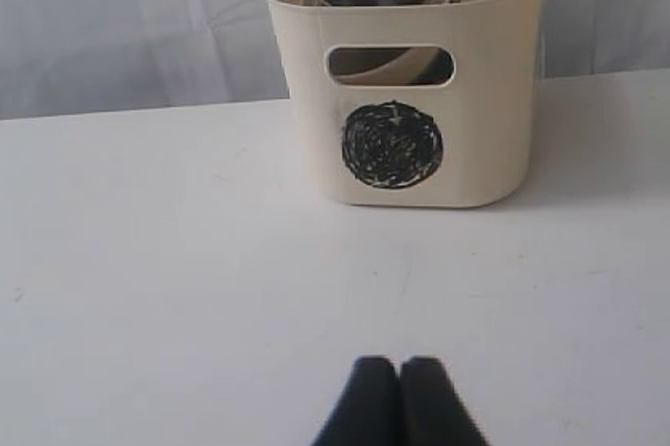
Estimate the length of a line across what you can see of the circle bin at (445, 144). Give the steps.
True size: about 15.7 cm
Opposite edges: (282, 61), (534, 61)
Size in the image = 534 - 282 = 252 px
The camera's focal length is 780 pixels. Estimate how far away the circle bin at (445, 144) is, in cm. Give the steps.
Depth = focal length * true size / size in the image = 780 * 15.7 / 252 = 48.6 cm
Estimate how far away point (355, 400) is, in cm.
10.1
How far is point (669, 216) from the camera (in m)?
0.496
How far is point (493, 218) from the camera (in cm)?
51.4
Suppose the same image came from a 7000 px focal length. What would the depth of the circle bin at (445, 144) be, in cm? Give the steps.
Depth = focal length * true size / size in the image = 7000 * 15.7 / 252 = 436.1 cm
